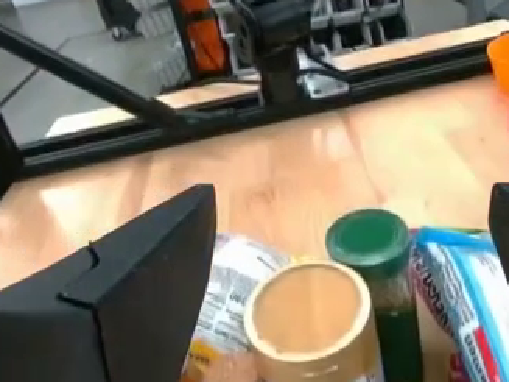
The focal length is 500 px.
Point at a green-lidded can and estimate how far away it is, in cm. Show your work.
Pixel: (368, 240)
Edge pixels: (356, 212), (422, 363)
Size in the image = √((422 − 356)² + (363 − 212)²) = 165 px
Physical size ≈ 9.4 cm
Distance = focal length × physical size ÷ size in the image = 500 × 9.4 ÷ 165 = 28.5 cm
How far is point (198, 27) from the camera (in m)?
2.763
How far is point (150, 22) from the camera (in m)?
2.862
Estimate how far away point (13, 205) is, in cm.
58.4
